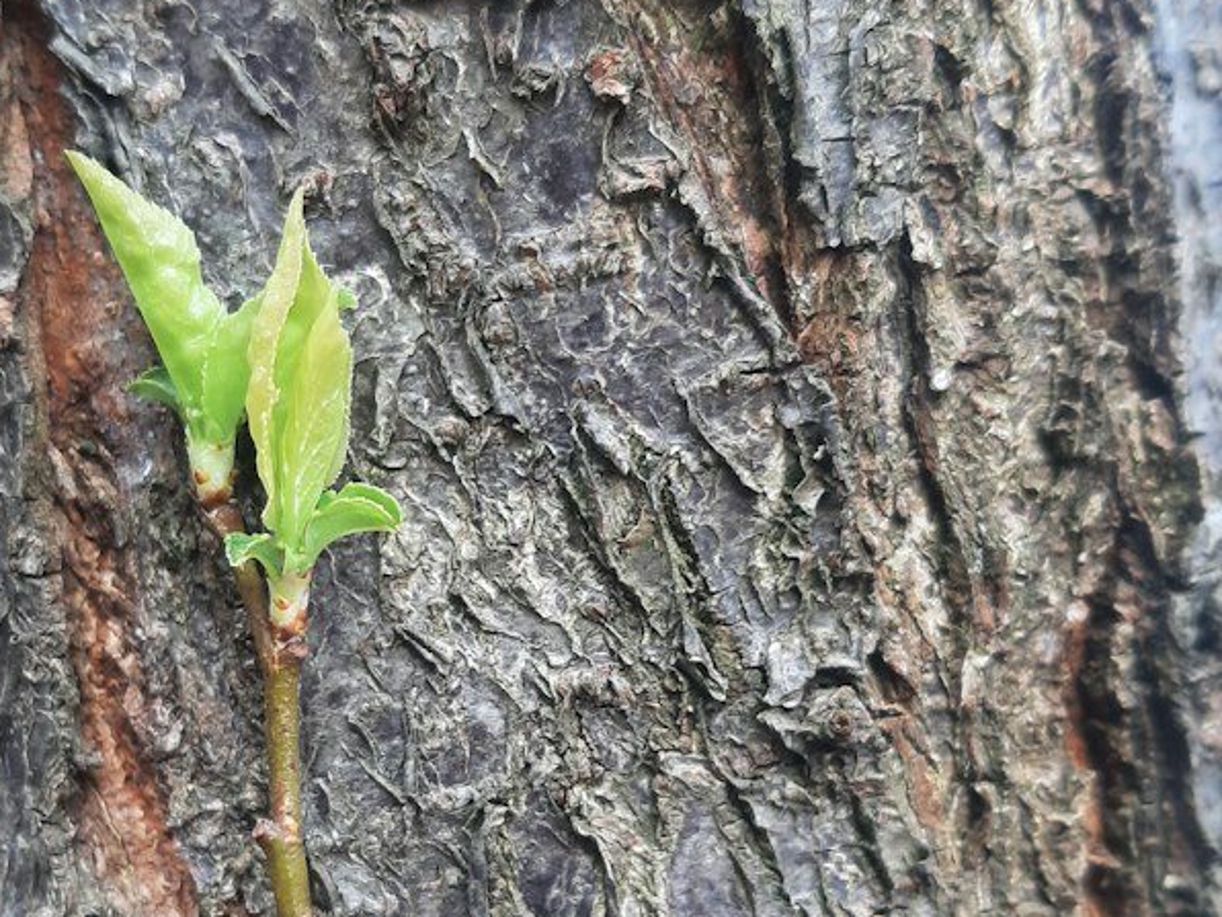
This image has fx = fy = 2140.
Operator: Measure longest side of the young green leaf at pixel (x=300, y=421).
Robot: 42 mm
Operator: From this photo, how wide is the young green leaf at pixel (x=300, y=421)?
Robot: 10 mm
